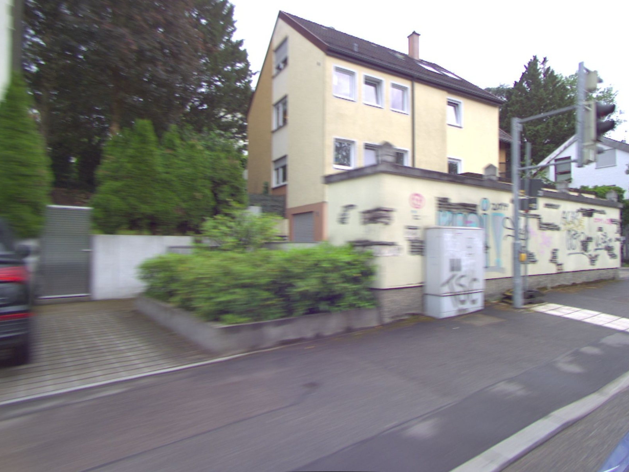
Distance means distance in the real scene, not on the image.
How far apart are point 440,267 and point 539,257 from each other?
372cm

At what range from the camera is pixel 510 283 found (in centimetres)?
777

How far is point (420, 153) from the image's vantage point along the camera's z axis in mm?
16662

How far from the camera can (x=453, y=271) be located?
6281 mm

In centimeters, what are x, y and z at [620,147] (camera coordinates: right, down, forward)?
(2313, -643, 2835)

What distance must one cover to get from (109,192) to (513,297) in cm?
924

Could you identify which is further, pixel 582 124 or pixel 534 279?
pixel 534 279

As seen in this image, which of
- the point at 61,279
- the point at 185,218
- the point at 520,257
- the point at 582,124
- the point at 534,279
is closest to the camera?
the point at 582,124

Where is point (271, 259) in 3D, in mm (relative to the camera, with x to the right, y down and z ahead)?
(-609, 321, 5622)

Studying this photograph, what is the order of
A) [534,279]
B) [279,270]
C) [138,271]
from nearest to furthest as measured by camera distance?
[279,270] < [138,271] < [534,279]

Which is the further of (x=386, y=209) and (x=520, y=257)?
(x=520, y=257)

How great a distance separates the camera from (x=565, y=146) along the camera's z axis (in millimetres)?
31880

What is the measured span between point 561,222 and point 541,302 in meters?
2.71

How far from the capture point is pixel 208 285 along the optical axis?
5004 millimetres

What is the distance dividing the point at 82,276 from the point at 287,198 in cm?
933

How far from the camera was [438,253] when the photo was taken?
246 inches

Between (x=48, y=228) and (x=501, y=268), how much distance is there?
9.77m

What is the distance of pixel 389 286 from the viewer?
609 centimetres

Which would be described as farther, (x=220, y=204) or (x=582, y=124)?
(x=220, y=204)

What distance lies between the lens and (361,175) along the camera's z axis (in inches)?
254

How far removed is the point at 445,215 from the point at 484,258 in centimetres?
98

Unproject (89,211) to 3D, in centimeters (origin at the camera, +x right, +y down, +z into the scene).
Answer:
(-525, -55, 940)

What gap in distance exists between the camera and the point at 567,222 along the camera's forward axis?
30.1 feet
